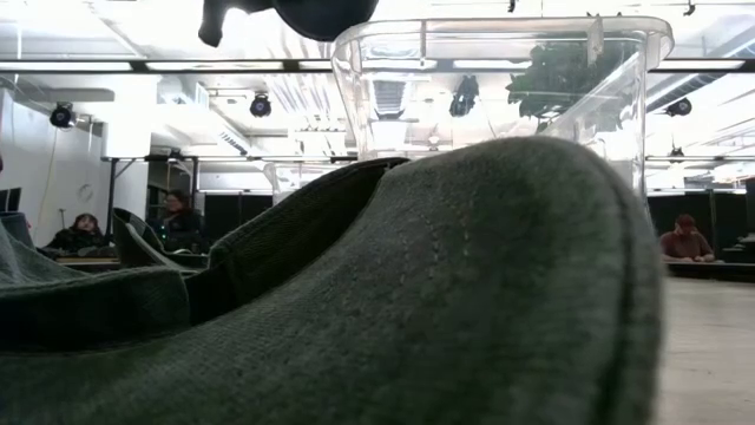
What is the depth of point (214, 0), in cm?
48.1
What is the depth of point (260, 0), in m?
0.469
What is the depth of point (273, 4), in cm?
48.7
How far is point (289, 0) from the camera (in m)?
0.499
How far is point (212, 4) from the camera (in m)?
0.483
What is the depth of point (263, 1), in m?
0.474
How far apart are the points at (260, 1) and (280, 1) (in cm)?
3.0
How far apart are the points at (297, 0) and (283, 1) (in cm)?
2.2
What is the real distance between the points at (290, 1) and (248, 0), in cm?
5.8
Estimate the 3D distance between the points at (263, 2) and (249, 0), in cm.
1.7
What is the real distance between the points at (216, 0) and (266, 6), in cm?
6.0
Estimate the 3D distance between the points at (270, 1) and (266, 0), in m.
0.008
